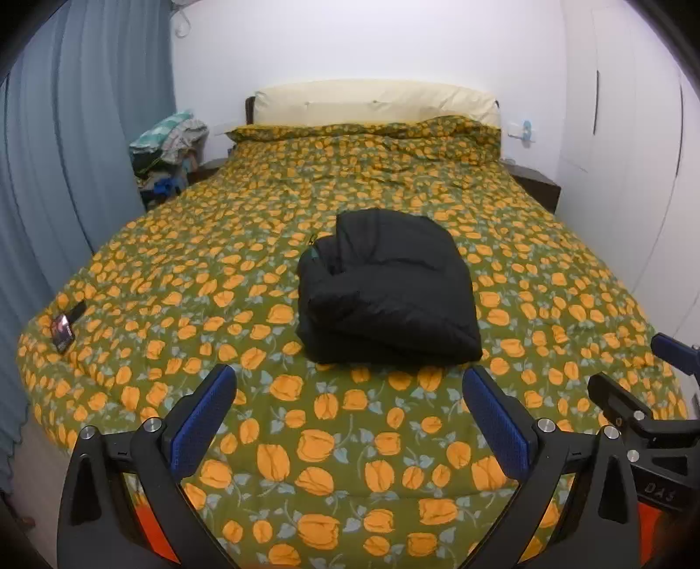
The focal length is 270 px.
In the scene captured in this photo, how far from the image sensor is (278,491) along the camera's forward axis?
239mm

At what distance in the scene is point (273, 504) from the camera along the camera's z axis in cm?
22.5

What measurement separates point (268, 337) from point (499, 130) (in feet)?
5.466

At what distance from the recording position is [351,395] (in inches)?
13.46

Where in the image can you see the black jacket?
(387, 287)

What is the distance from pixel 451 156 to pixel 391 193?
0.627m

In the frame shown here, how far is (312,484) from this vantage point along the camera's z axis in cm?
24.8

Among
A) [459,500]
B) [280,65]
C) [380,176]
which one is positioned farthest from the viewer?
[280,65]

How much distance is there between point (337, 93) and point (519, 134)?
1.314 meters

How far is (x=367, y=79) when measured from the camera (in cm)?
133.2

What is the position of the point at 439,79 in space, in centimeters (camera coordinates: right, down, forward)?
(60.0, -138.8, 129.4)

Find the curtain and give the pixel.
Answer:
(79, 131)

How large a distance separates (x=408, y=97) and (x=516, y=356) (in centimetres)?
160.8

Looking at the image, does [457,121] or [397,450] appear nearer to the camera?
[397,450]

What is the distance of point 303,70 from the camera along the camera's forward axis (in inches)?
53.96

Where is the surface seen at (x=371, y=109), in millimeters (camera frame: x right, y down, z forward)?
(143, -1100, 1370)

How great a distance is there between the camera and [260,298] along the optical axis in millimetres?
508

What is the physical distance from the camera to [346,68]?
52.50 inches

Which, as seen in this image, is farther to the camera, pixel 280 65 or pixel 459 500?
pixel 280 65
